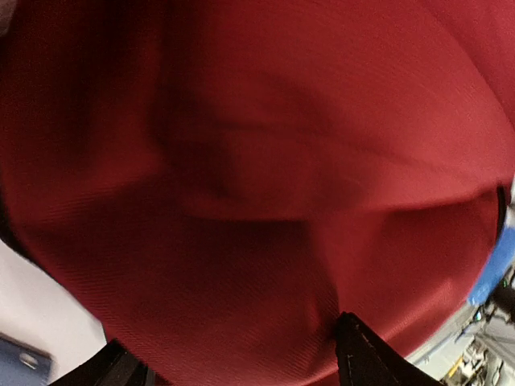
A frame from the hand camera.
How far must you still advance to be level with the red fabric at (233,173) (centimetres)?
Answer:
2.1 centimetres
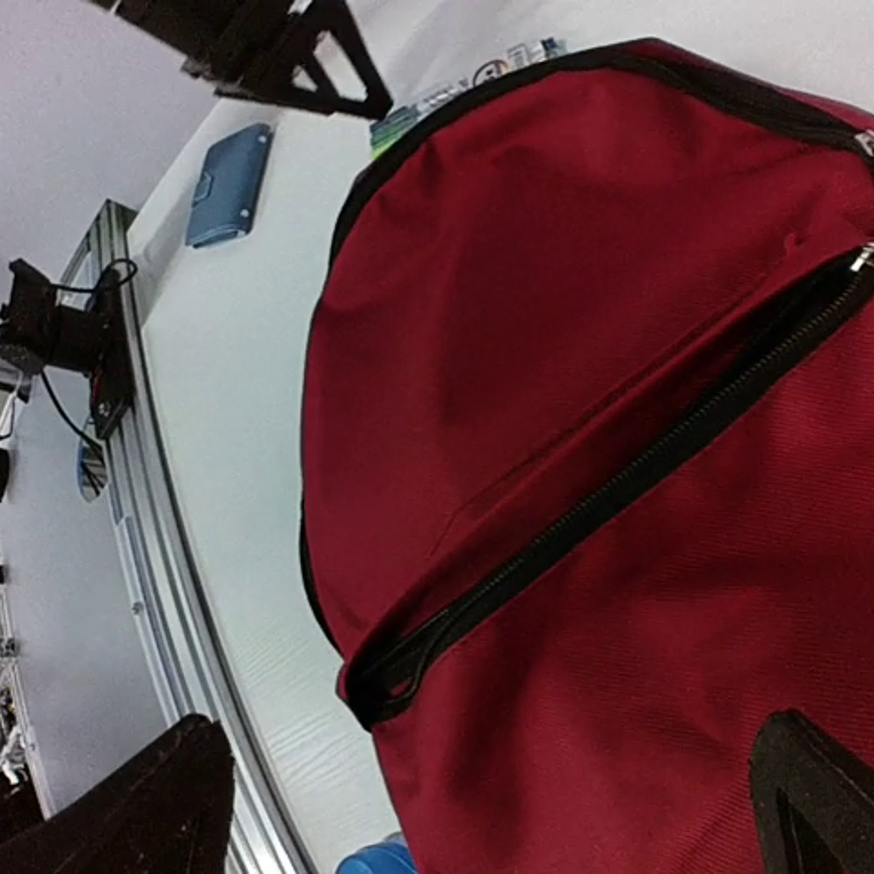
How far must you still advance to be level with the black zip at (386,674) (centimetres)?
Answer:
6.6 centimetres
